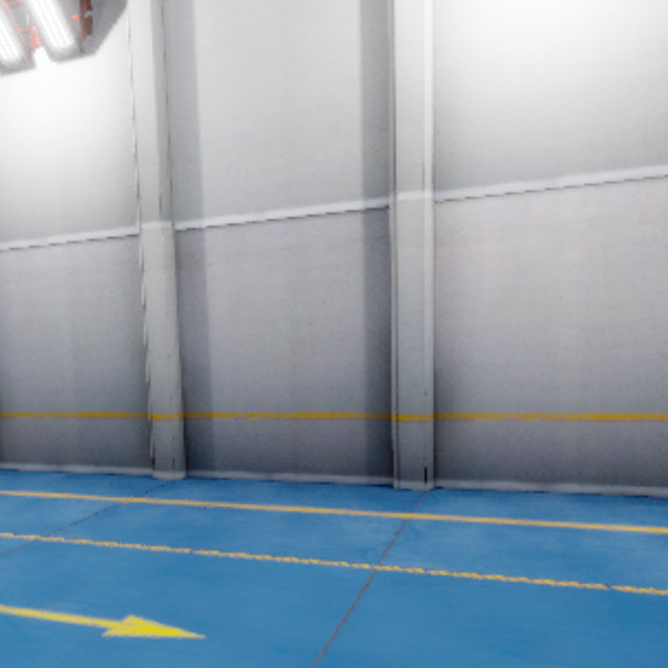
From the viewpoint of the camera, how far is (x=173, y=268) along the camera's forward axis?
37.0 feet

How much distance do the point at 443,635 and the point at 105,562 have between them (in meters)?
3.58

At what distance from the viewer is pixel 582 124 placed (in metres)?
9.96

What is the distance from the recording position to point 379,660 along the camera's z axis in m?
4.75

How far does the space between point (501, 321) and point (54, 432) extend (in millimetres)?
7674

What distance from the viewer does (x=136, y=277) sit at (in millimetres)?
11558

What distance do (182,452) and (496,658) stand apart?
24.2ft

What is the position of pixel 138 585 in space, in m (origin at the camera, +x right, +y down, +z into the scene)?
(-1.84, 2.35, 6.18)

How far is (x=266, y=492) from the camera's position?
1014 centimetres

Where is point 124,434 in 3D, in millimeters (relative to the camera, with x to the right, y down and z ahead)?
(-3610, 1740, 11637)

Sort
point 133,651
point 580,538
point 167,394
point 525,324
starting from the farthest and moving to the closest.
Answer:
point 167,394
point 525,324
point 580,538
point 133,651

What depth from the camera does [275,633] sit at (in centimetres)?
515

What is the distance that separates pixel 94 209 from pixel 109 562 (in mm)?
6826

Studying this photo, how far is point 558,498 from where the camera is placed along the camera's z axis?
961cm

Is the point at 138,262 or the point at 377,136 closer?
the point at 377,136

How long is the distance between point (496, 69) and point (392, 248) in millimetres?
2551

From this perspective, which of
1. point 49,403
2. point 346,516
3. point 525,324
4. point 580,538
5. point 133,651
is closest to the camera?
point 133,651

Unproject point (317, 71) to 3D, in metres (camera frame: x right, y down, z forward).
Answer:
(-0.34, -3.64, 10.80)

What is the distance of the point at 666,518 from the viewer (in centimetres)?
858

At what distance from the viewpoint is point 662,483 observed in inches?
381

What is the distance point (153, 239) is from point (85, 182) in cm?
175

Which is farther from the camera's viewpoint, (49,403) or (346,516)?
(49,403)

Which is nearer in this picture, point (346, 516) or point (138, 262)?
point (346, 516)
